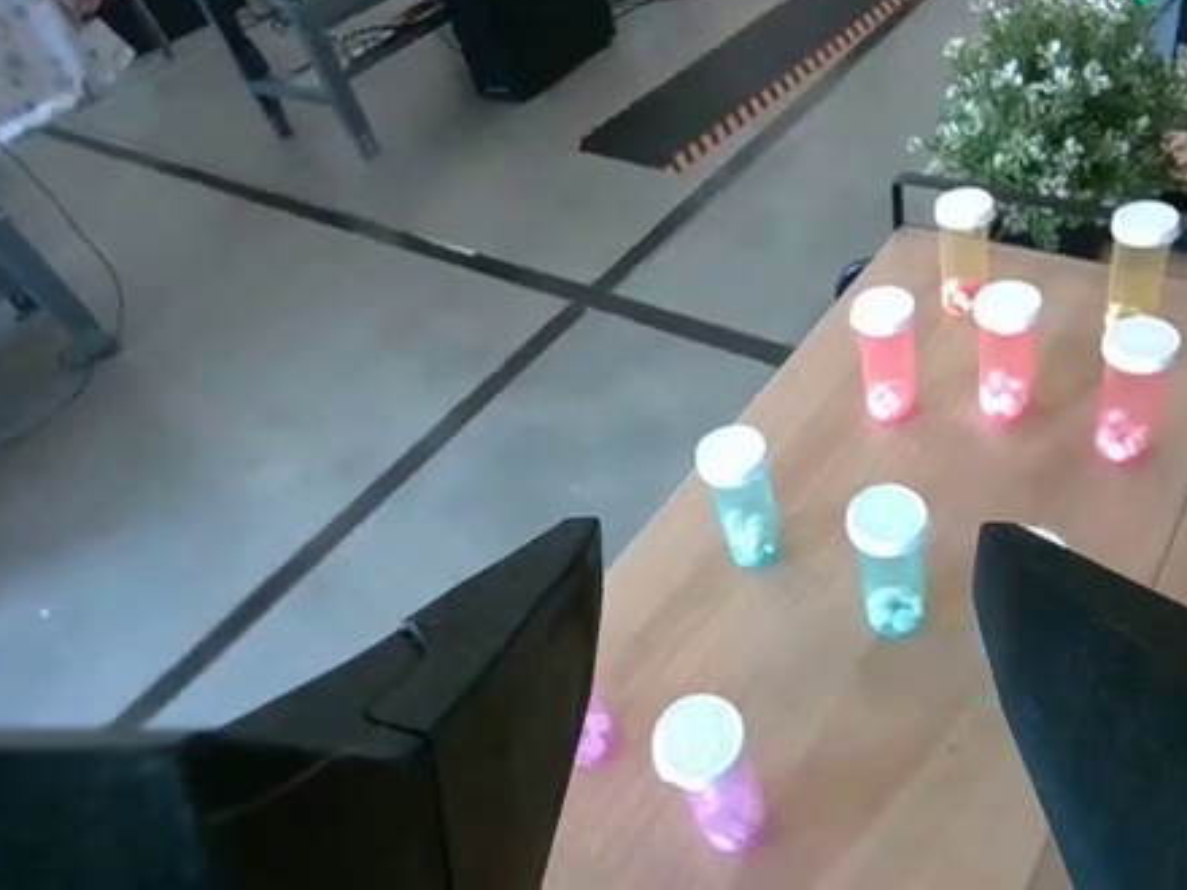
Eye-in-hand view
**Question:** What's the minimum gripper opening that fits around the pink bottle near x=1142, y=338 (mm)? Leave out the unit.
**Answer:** 25

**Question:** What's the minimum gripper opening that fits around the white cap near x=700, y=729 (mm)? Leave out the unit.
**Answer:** 28

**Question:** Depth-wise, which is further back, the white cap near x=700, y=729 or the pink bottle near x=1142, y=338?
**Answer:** pink bottle

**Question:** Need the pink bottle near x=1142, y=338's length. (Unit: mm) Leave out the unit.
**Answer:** 62

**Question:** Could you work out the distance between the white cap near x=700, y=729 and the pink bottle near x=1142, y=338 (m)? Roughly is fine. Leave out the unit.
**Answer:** 0.22

